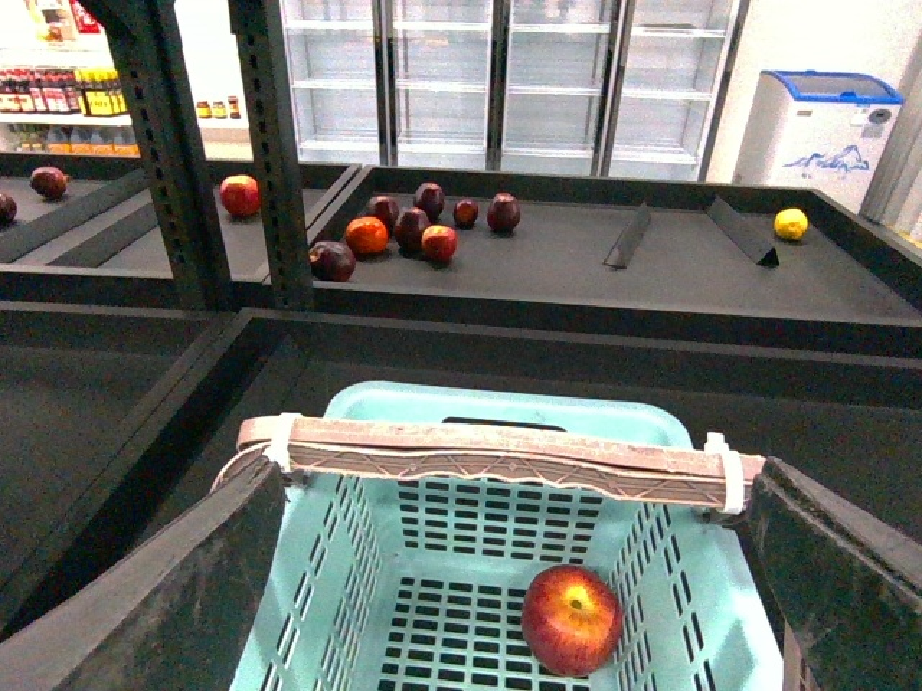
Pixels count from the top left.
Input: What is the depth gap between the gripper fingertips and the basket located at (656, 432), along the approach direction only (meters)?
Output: Looks like 0.278 m.
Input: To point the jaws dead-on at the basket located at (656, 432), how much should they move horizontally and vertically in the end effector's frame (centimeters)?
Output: You'd move 14.4 cm right and 20.9 cm down.
